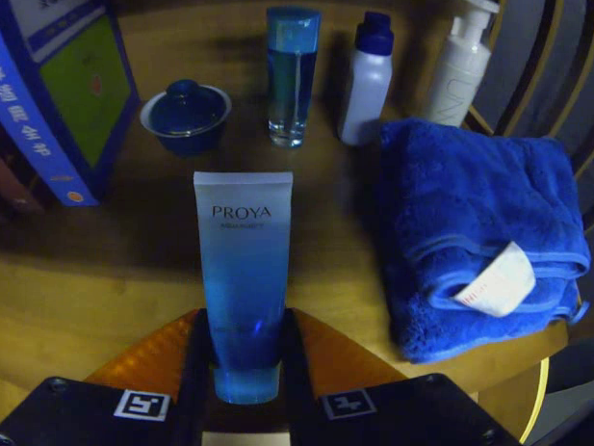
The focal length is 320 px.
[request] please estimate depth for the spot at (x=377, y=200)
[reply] 235 mm
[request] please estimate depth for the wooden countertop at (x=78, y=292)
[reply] 183 mm
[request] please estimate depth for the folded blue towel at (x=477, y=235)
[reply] 150 mm
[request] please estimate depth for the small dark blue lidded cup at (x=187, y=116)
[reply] 222 mm
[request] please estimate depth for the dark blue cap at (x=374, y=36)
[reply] 185 mm
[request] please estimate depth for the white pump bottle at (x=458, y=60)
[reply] 207 mm
